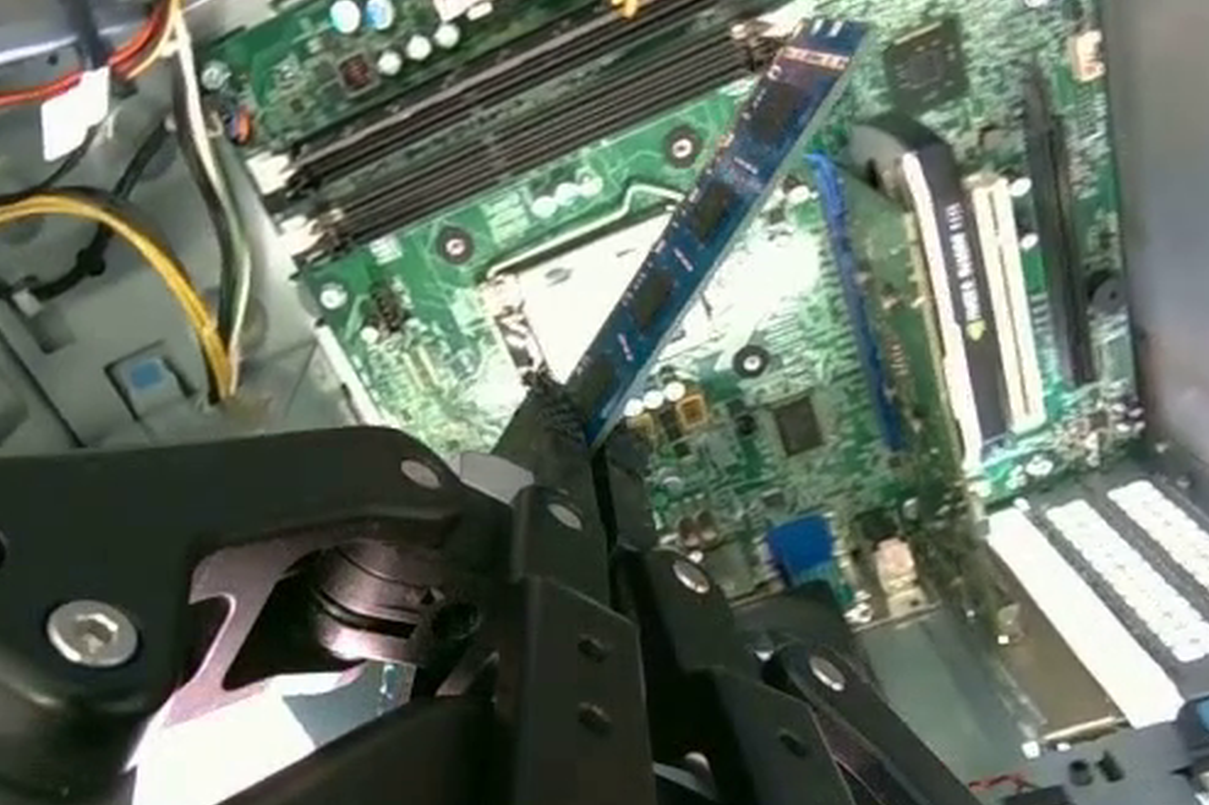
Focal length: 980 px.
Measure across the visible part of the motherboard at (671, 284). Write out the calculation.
Real size ≈ 25.7 cm
Opposite edges: (312, 303), (1119, 262)
Size in pixels = √((1119 - 312)² + (303 - 262)²) = 808 px
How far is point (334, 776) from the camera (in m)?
0.074
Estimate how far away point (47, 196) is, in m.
0.265
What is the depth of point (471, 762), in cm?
8.1
